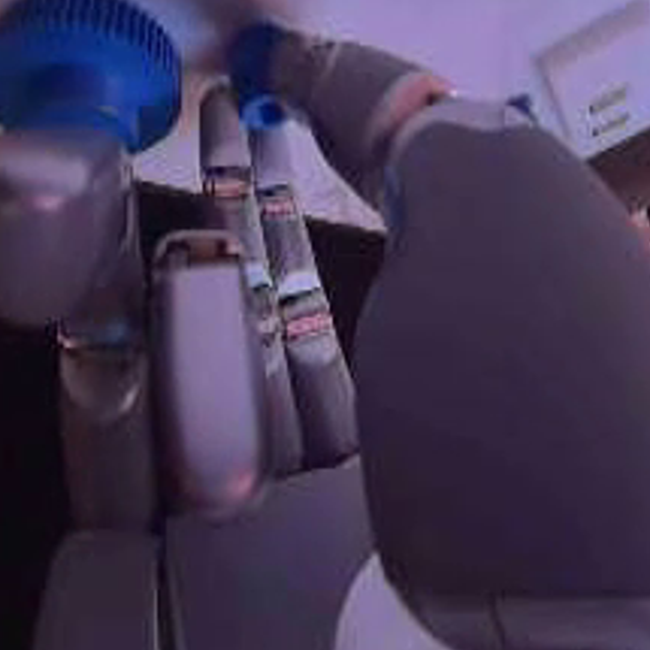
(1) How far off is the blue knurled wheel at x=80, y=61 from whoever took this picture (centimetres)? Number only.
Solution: 8.1
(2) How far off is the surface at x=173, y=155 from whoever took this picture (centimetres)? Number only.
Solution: 15.0
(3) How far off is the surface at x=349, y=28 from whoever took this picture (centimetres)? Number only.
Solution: 10.6
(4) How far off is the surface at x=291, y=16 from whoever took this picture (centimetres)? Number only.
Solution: 9.7
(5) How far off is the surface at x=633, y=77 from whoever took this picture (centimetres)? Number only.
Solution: 14.4
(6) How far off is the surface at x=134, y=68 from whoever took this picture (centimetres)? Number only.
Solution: 8.9
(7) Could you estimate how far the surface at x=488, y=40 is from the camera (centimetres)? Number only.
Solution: 12.1
